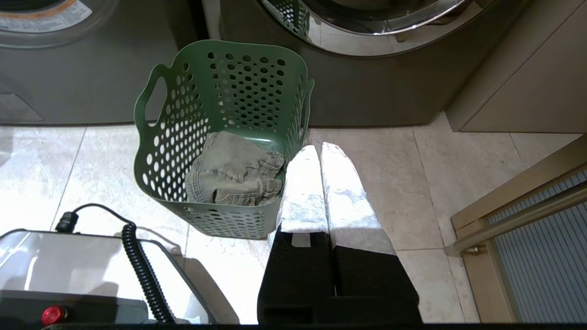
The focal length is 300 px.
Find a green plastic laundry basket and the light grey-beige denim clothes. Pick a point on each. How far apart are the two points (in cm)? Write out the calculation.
Green plastic laundry basket: pixel (183, 137), depth ≈ 65.6 cm
Light grey-beige denim clothes: pixel (234, 177), depth ≈ 68.5 cm
Difference in the image plane ≈ 14.0 cm
Depth difference = 68.5 - 65.6 = 2.9 cm
Total distance = √(difference in the image plane² + depth difference²) = √(14.0² + 2.9²) = 14.3 cm
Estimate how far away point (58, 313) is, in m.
0.422
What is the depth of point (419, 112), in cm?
87.2
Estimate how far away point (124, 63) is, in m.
0.682
